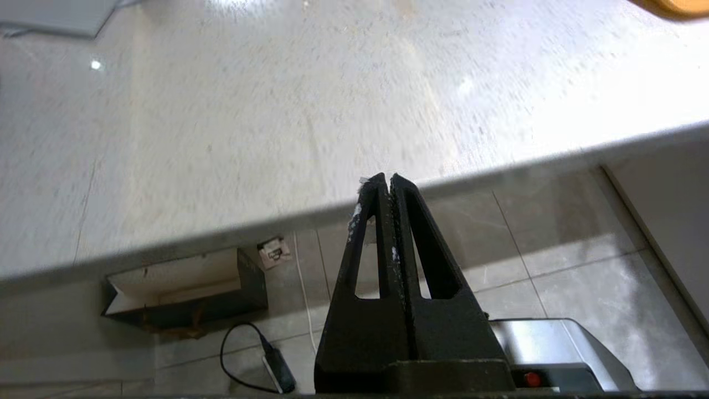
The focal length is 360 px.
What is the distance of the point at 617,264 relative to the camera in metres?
1.125

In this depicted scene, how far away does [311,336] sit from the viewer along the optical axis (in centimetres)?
106.7

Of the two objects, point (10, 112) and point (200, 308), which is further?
point (200, 308)

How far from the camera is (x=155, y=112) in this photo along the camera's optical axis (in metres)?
0.312

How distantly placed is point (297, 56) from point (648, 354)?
1.244 m

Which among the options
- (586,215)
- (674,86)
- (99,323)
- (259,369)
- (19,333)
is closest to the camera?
(674,86)

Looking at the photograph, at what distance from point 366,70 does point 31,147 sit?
29.3 cm

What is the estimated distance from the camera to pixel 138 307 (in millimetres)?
841

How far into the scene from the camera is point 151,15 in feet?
1.194

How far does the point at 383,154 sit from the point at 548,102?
0.500 feet

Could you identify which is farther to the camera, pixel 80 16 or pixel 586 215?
pixel 586 215

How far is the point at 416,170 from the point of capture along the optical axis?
11.10 inches

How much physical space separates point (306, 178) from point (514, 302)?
1.007 m

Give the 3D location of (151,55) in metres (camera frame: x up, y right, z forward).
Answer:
(0.141, -0.196, 0.340)

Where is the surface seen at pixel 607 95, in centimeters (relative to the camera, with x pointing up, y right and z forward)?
(9.4, 21.8, 31.0)

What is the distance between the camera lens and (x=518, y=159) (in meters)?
0.284

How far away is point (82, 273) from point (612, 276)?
4.336 feet

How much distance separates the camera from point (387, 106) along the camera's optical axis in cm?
30.8

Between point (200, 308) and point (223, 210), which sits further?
point (200, 308)

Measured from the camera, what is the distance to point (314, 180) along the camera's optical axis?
11.01 inches

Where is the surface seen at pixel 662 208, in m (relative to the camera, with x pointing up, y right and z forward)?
(-0.015, 0.872, 1.016)

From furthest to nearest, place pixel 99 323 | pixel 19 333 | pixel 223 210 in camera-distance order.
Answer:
pixel 99 323, pixel 19 333, pixel 223 210

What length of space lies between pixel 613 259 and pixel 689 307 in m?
0.215
